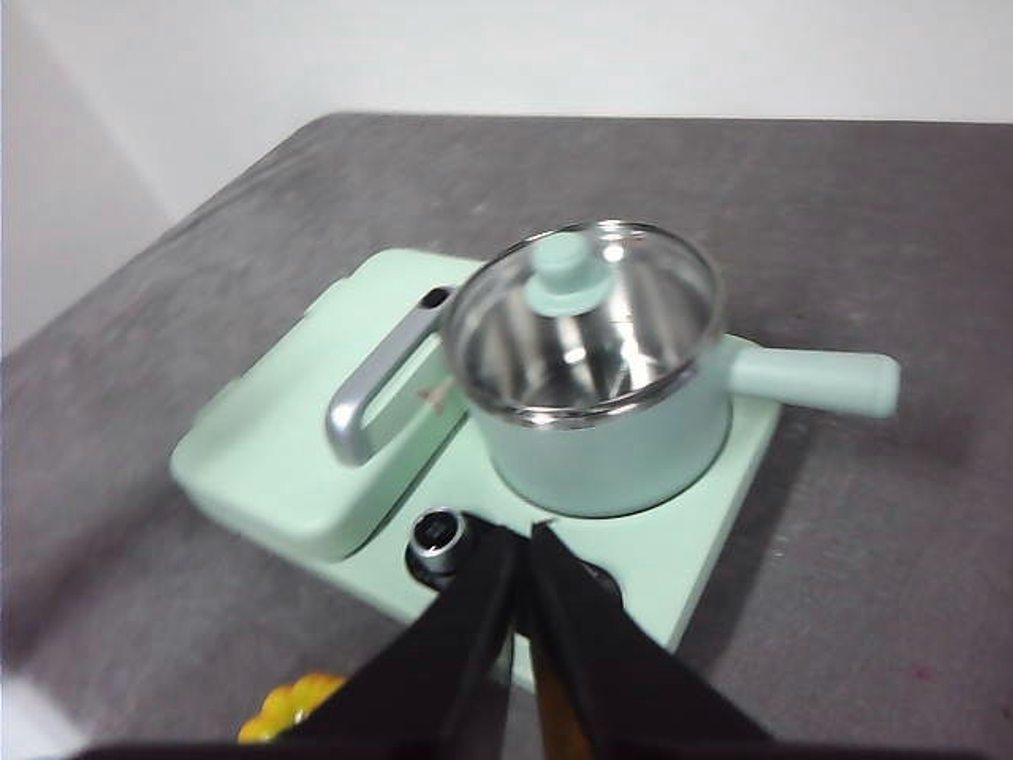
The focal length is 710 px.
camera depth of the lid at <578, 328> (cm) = 41.3
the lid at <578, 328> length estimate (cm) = 15.2
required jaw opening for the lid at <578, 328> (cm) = 10.2
